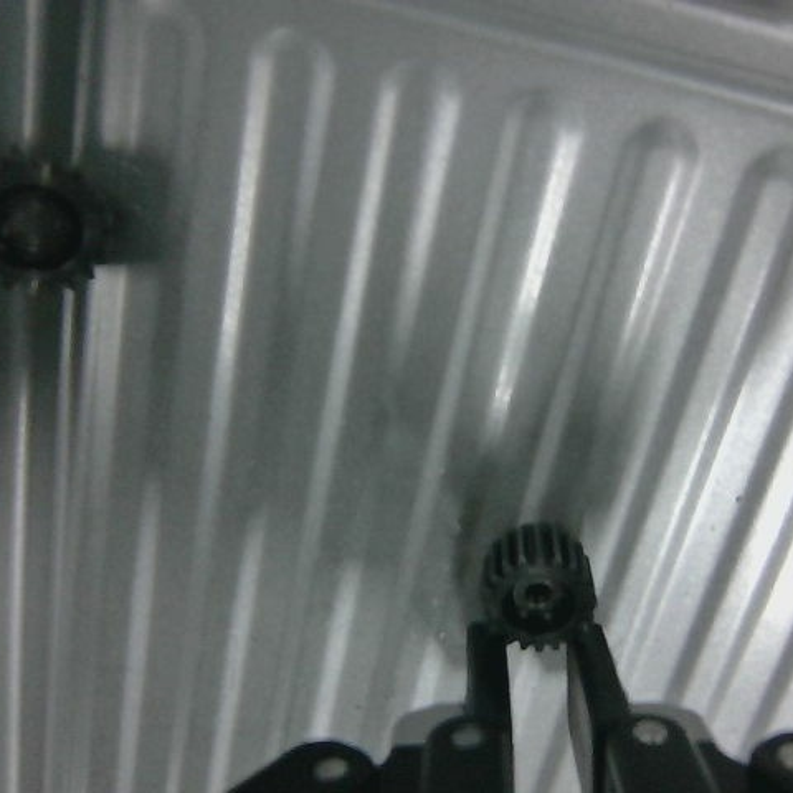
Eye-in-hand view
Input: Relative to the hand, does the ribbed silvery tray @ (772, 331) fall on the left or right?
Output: right
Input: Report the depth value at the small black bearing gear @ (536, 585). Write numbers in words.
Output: fifteen centimetres
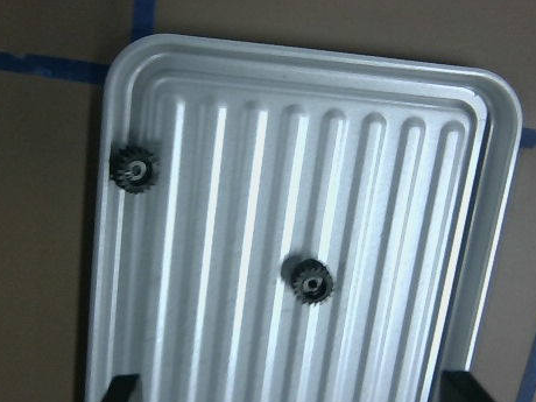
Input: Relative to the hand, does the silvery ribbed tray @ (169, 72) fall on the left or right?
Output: left
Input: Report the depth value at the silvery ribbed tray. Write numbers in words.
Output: twenty-six centimetres
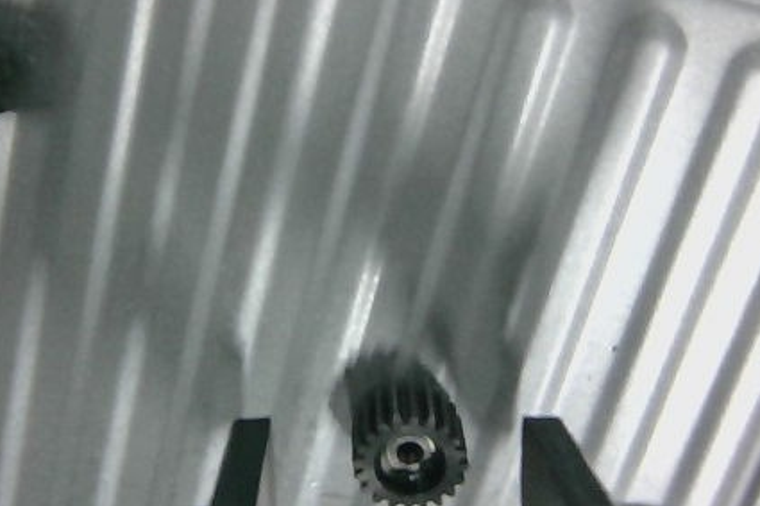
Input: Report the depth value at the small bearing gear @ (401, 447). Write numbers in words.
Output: sixteen centimetres
